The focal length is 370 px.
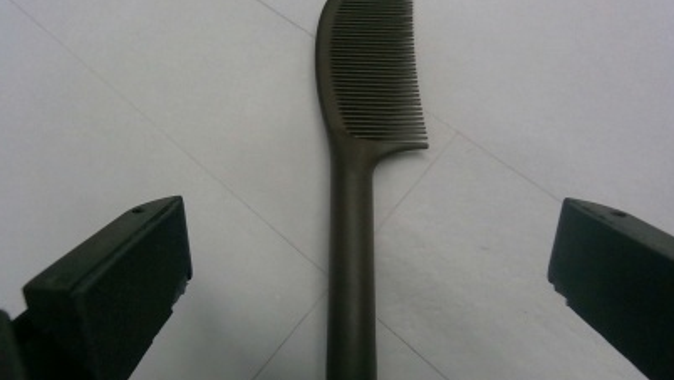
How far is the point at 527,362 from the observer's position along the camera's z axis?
146mm

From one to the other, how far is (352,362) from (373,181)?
0.076 meters

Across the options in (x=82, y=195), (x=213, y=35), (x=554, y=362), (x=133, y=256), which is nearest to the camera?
(x=133, y=256)

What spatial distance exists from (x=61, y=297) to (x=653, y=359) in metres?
0.102

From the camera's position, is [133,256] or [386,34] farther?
[386,34]

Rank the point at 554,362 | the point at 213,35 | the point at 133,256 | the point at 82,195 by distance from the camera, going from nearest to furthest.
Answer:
the point at 133,256
the point at 554,362
the point at 82,195
the point at 213,35

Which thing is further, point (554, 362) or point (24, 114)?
point (24, 114)

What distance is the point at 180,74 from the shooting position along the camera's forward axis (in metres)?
0.196

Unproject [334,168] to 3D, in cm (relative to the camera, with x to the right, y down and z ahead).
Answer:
(-0.1, -1.0, 16.7)

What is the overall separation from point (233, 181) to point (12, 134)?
0.410ft

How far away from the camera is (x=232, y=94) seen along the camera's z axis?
19.1 cm

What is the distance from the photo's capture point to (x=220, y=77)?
0.194 metres

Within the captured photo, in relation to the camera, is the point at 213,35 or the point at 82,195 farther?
the point at 213,35

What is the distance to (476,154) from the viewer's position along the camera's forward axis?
17.4 centimetres

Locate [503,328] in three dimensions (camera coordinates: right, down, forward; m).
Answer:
(0.069, 0.058, 0.151)

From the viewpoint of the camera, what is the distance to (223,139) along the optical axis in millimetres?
183

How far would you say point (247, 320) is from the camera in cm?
15.7

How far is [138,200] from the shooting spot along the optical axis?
17.6cm

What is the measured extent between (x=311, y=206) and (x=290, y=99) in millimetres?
59

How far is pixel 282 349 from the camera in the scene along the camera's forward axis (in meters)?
0.153

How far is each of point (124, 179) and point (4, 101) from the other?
0.090m

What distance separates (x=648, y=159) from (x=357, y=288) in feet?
0.485

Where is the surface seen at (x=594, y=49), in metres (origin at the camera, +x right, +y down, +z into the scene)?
(0.133, -0.073, 0.188)
